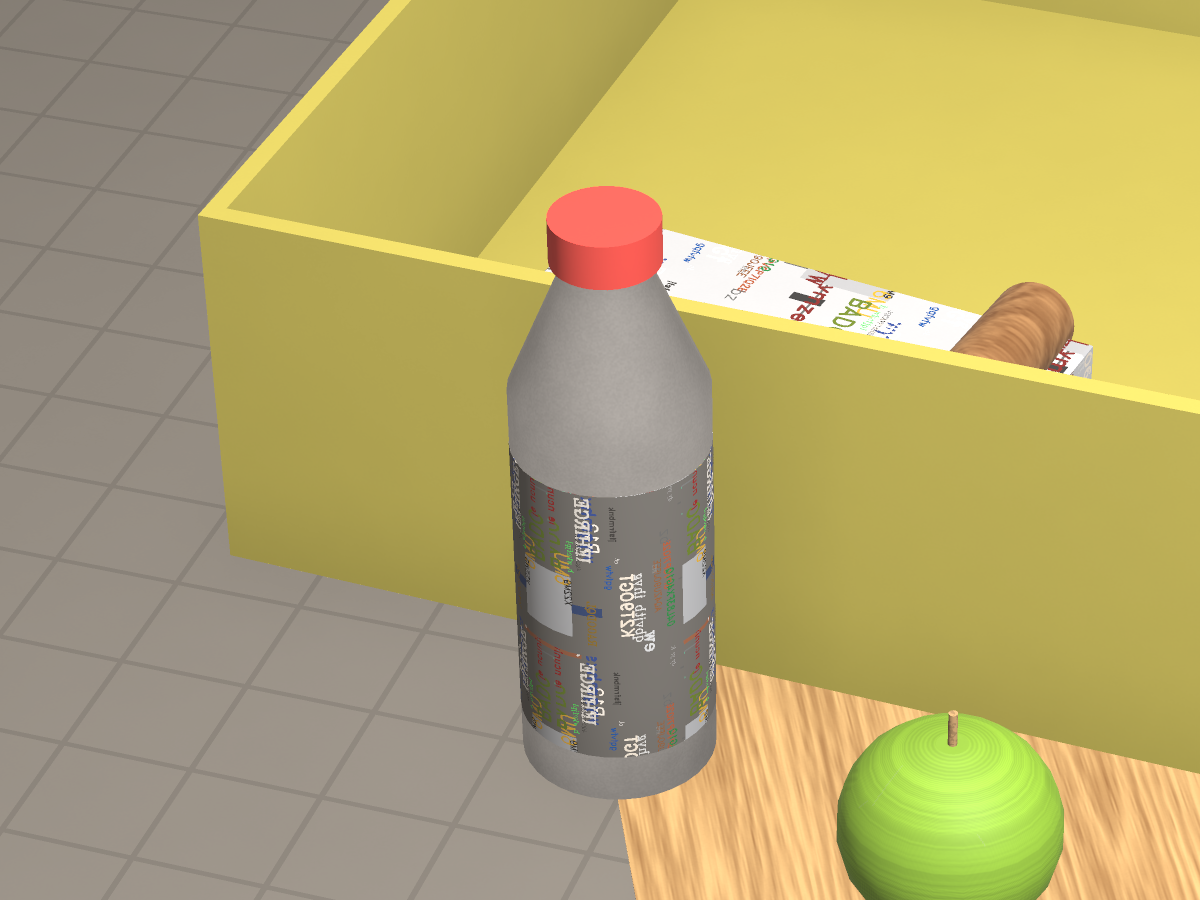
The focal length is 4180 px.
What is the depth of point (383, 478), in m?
1.212
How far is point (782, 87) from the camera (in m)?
1.465
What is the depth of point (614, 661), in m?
1.127
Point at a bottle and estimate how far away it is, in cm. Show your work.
Pixel: (613, 512)
Endpoints: (511, 495), (713, 490)
Apparent size = sqrt((713 - 511)^2 + (495 - 490)^2) = 202 px
Real size ≈ 5.4 cm
Depth = focal length * real size / apparent size = 4180 * 5.4 / 202 = 111.7 cm
